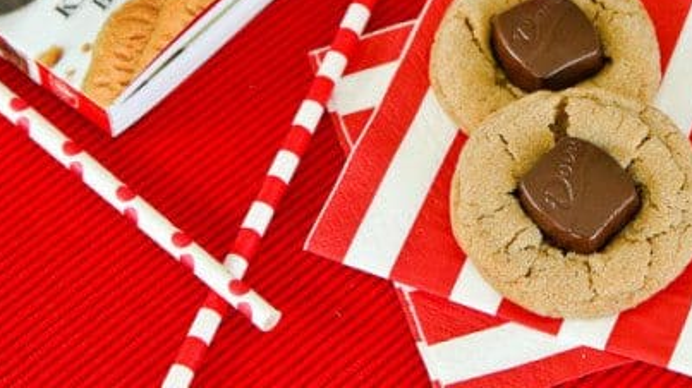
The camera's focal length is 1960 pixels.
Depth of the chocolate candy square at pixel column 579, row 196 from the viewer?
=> 519 millimetres
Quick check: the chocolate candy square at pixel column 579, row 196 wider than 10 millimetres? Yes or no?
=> yes
